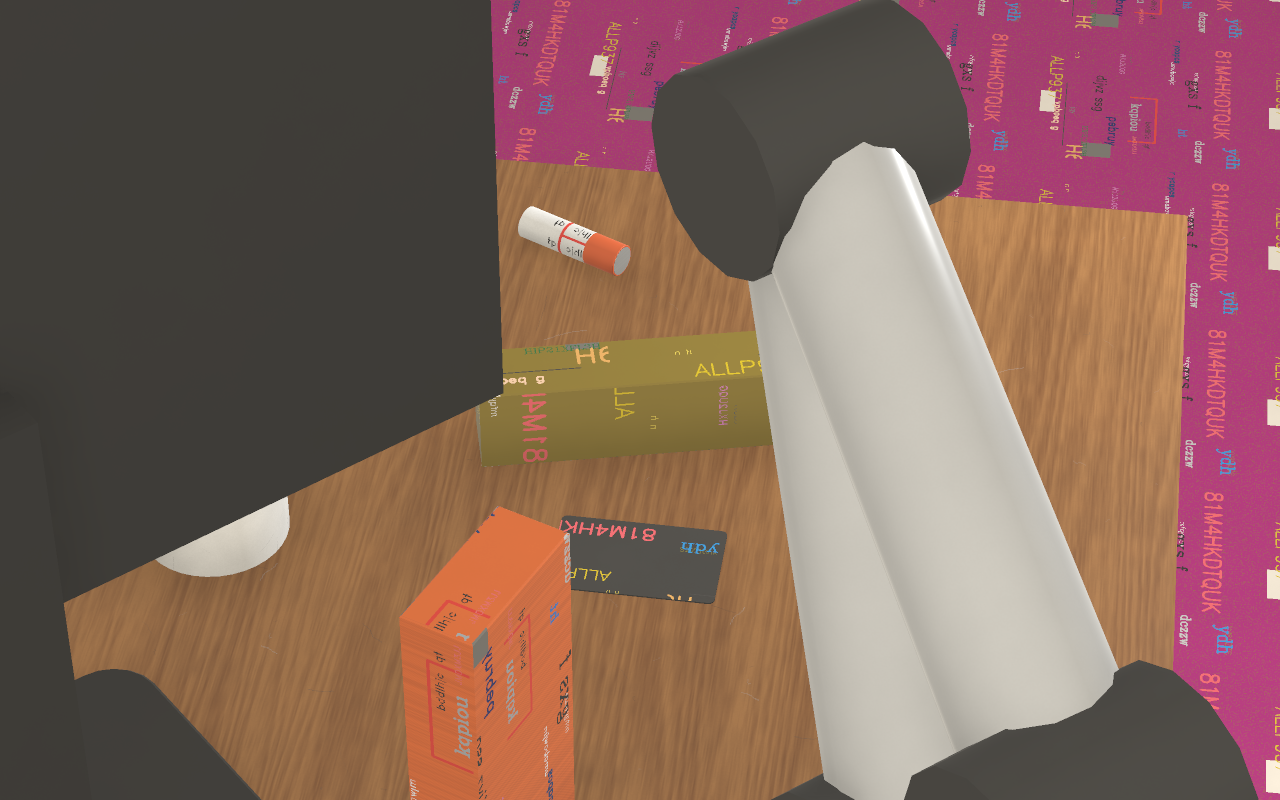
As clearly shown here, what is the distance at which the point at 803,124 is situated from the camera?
1310mm

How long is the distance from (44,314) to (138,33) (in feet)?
0.426

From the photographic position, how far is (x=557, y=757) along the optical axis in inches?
65.06

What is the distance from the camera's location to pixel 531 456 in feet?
6.157

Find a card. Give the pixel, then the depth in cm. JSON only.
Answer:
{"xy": [644, 559], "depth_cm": 182.3}

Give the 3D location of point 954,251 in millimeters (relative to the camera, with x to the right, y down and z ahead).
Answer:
(177, -84, 2018)

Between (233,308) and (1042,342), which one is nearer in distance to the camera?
(233,308)

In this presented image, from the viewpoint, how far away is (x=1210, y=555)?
3029mm

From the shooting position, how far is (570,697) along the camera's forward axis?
64.67 inches

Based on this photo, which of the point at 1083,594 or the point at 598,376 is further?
the point at 598,376

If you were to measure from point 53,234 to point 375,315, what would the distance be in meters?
0.191

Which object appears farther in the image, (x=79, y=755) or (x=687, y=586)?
(x=687, y=586)

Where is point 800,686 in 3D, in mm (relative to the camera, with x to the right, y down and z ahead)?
(79, 140, 1755)

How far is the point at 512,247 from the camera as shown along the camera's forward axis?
79.57 inches

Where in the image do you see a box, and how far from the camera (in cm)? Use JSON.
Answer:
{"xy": [626, 399], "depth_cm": 185.9}

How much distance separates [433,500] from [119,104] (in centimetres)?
45.7

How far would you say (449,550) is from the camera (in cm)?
183.0

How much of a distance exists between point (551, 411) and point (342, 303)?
0.936ft

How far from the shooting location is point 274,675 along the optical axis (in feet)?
5.777
